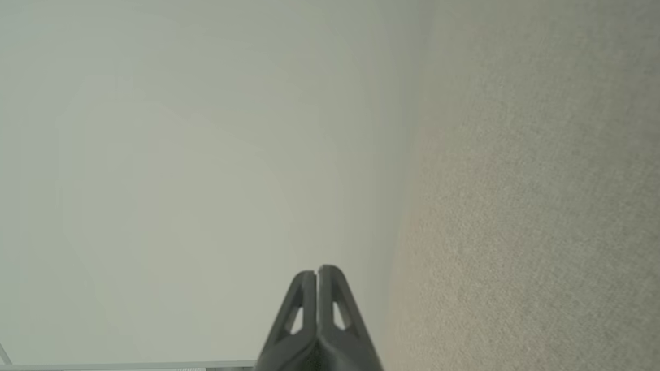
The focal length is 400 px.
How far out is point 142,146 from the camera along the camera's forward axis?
51.7 centimetres

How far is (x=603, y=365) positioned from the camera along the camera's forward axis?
0.16m

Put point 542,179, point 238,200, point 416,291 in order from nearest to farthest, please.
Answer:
1. point 542,179
2. point 416,291
3. point 238,200

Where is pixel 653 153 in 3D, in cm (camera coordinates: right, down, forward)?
(11.0, -1.1, 13.9)

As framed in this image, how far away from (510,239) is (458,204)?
72 mm

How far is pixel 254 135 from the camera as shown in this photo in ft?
1.71

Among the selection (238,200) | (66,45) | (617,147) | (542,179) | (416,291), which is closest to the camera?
(617,147)

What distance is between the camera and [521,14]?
0.22 m

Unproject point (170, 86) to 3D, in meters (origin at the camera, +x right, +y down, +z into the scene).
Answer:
(-0.192, -0.119, 0.482)

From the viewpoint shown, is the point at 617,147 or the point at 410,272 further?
the point at 410,272

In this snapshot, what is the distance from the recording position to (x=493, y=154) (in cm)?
24.4

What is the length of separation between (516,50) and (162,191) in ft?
1.55

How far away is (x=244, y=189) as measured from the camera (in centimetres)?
55.4

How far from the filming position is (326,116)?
0.52 meters

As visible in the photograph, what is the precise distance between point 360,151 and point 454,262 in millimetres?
276

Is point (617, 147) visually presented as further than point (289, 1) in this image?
No

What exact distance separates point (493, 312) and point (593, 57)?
0.14 m

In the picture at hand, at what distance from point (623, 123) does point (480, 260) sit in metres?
0.12

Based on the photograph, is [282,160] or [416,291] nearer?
[416,291]

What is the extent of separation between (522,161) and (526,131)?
0.02m

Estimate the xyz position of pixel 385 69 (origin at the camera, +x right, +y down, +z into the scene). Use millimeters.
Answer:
(67, -140, 497)

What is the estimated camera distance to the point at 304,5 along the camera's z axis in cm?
45.7

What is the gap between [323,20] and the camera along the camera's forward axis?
0.47 metres
